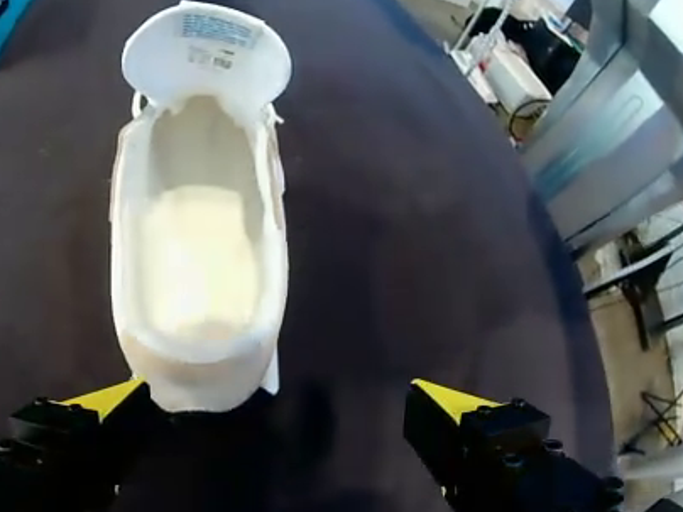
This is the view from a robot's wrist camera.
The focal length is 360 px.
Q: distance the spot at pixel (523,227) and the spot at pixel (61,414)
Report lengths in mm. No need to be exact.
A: About 415mm.
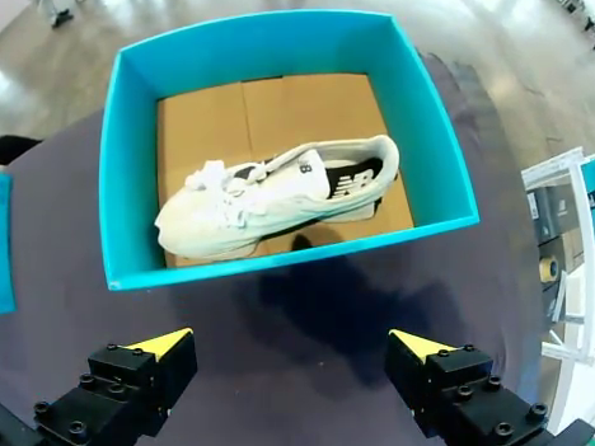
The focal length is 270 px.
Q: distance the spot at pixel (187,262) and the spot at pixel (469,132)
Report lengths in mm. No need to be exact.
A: About 527mm.
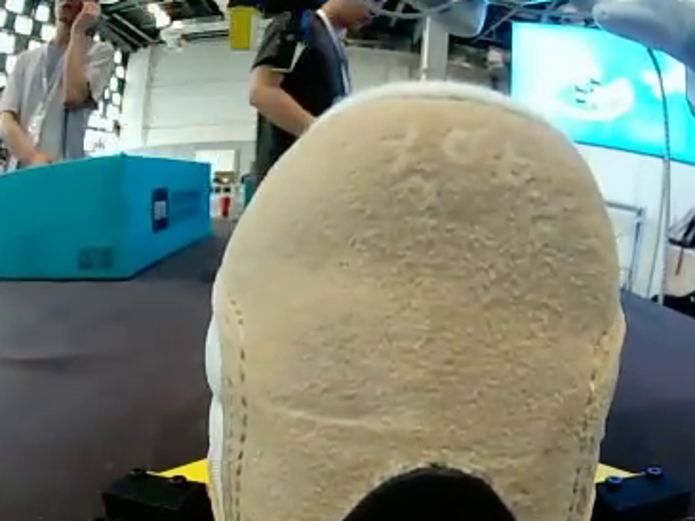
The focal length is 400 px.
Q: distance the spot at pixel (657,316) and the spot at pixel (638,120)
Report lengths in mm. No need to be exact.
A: About 1649mm.
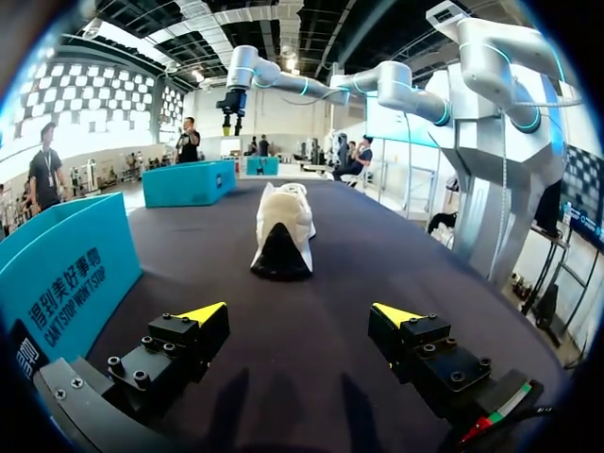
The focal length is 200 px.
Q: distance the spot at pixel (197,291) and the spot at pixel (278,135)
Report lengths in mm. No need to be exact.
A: About 7003mm.
